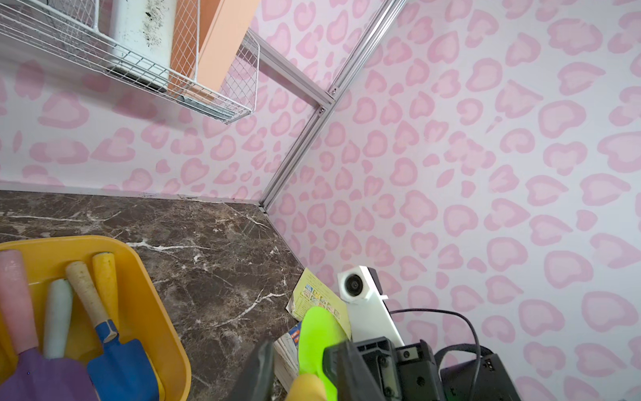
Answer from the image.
[INFO] pixel (196, 196) ↔ pixel (12, 234) distance (centimetres): 37.2
[INFO] pixel (621, 111) camera distance (centimetres): 51.6
[INFO] spatial distance pixel (11, 338) to pixel (562, 203) (centimetres): 84.6
[INFO] pixel (196, 196) behind pixel (93, 363) (depth) (centimetres): 42.4
[INFO] 3D dist pixel (621, 111) to pixel (608, 263) (centimetres): 25.9
